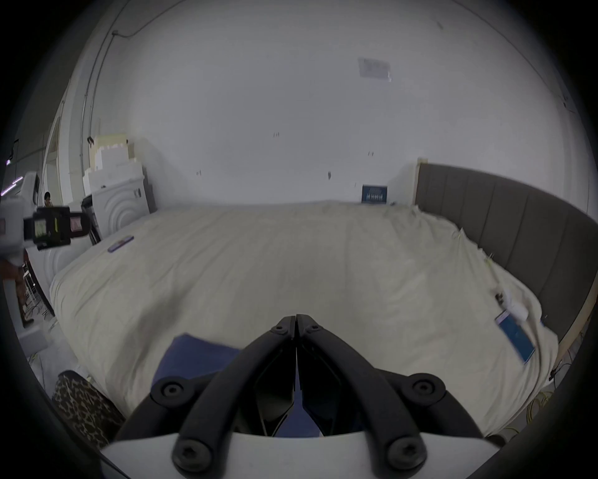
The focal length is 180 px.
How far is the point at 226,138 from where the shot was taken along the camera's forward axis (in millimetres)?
1049

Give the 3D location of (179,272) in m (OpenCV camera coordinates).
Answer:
(-0.349, 0.094, 0.432)

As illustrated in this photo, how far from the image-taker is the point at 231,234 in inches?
26.00

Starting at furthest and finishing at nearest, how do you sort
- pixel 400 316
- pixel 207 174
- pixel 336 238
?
pixel 207 174, pixel 336 238, pixel 400 316

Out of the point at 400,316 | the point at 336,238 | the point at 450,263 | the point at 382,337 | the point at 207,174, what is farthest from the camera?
the point at 207,174

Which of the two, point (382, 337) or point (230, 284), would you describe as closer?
point (382, 337)

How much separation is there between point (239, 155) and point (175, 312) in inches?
43.21

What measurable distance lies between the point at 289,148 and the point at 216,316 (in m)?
1.055

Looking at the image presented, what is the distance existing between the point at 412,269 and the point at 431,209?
597mm

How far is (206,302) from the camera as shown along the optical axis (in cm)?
34.1

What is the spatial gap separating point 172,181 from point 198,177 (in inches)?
12.28

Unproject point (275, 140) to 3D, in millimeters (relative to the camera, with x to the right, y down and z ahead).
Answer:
(-157, -649, 1034)

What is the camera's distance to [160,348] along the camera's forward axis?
0.726 feet

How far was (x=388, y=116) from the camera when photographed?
2.864 feet

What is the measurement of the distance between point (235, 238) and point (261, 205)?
0.536m

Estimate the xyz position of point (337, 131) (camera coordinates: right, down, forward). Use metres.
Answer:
(0.242, -0.685, 0.968)

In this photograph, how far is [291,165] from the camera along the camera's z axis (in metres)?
1.096

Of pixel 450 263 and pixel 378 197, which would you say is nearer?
pixel 450 263

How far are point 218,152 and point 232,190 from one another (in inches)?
11.99

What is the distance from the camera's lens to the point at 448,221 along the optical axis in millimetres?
599

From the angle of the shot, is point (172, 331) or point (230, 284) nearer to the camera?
point (172, 331)

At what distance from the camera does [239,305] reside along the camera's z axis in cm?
34.2

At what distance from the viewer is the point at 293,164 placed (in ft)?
3.578
